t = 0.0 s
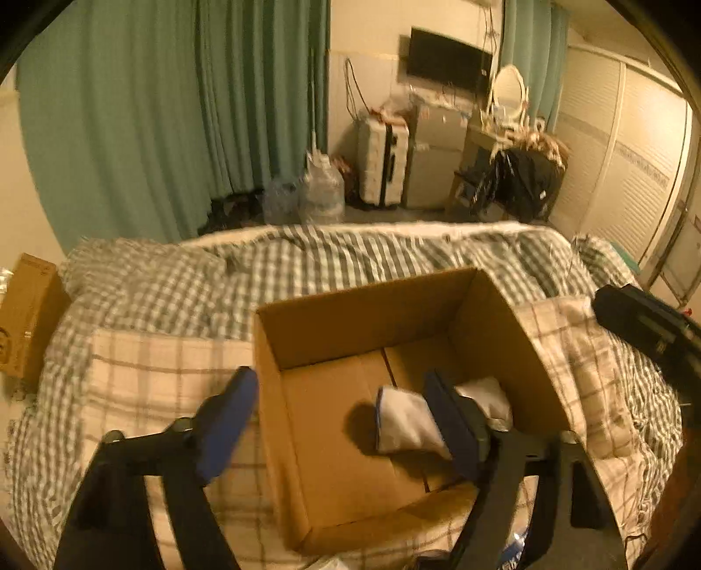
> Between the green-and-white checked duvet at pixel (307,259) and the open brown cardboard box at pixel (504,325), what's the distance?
approx 26.1 centimeters
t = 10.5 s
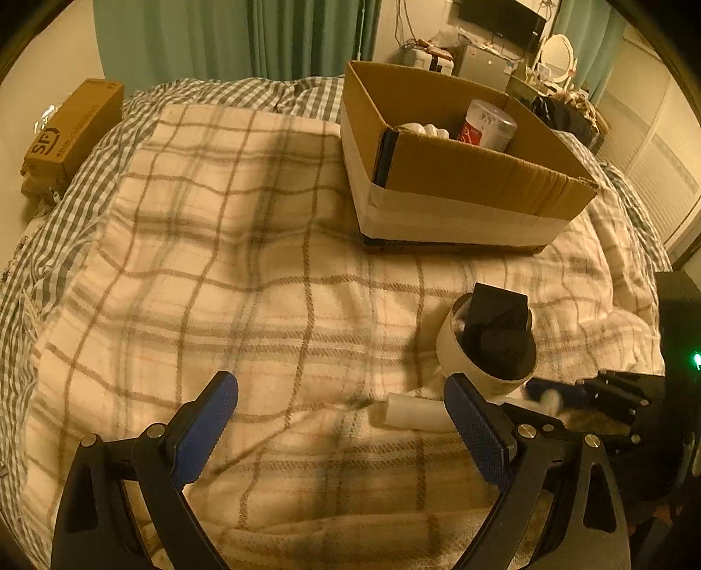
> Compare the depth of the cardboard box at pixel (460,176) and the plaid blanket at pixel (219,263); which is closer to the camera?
The cardboard box sits closer.
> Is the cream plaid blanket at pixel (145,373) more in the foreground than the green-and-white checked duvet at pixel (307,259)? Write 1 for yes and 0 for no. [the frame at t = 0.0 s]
1
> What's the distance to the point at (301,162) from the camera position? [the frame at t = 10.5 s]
Somewhere near 25.3 centimeters.
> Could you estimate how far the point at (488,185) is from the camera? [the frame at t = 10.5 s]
Around 14.1 centimeters.
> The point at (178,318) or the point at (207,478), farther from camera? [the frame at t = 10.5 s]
The point at (178,318) is the farther one.
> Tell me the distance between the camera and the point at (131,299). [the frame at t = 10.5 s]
16.6 centimeters.
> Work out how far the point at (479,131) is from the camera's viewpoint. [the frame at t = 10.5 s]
23.0 centimeters, roughly.
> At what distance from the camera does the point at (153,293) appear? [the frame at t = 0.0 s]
That's 30.5 centimeters.
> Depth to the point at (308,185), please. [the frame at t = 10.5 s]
It's 23.9 centimeters away.
